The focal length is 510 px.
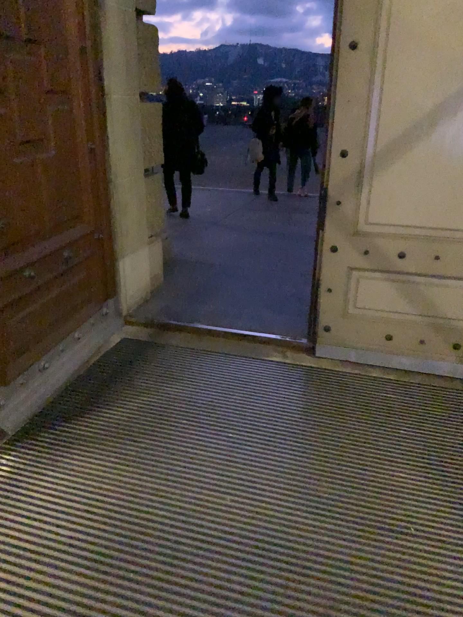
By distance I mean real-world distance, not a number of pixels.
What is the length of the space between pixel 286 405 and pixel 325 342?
2.19ft

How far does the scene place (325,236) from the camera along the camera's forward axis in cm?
300

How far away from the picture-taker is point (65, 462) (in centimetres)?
226

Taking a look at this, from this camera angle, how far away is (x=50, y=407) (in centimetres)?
265

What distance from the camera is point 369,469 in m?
2.23

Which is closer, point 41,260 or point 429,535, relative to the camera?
point 429,535

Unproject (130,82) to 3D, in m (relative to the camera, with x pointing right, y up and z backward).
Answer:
(-0.66, 1.46, -3.40)

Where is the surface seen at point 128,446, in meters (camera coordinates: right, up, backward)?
(-0.47, -0.67, -2.37)

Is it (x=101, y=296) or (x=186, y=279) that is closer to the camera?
(x=101, y=296)

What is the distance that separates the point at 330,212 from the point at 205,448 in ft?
4.87

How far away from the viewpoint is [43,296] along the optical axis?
104 inches

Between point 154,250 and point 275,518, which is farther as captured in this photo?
point 154,250

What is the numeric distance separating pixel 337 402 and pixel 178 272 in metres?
2.27

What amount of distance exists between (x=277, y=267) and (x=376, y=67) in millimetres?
2349

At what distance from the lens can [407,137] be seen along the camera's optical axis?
267cm

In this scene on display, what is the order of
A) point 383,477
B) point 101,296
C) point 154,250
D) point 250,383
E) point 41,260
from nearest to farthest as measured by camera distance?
1. point 383,477
2. point 41,260
3. point 250,383
4. point 101,296
5. point 154,250

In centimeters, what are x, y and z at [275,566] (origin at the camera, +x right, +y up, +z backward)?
(15, -91, -177)

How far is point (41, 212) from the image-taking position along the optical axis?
2.55 metres

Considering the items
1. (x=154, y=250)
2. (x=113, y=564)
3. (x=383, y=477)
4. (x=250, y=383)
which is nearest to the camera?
(x=113, y=564)

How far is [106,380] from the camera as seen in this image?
2.89 m

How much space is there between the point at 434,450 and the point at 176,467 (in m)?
1.18

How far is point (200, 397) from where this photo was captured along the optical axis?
2.76m

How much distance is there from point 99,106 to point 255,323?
171 centimetres
